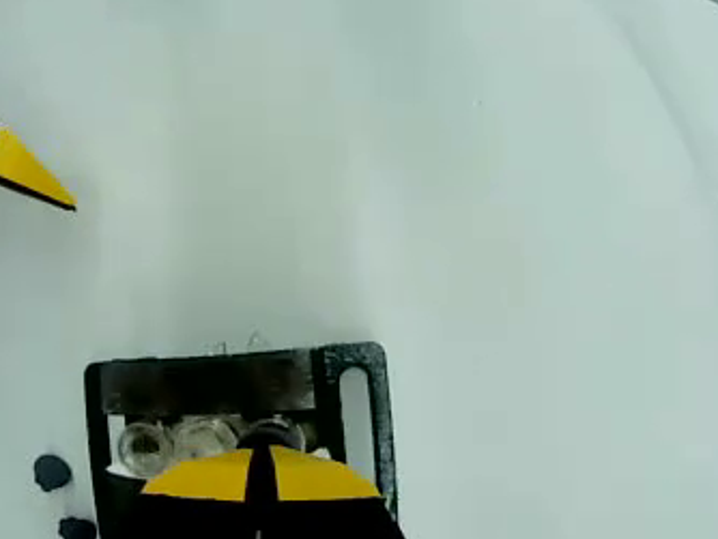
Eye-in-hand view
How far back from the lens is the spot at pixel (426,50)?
About 9.2 inches from the camera.
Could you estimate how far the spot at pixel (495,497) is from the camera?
Estimated at 7.3 inches.
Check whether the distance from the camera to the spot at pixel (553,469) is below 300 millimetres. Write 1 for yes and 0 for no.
1
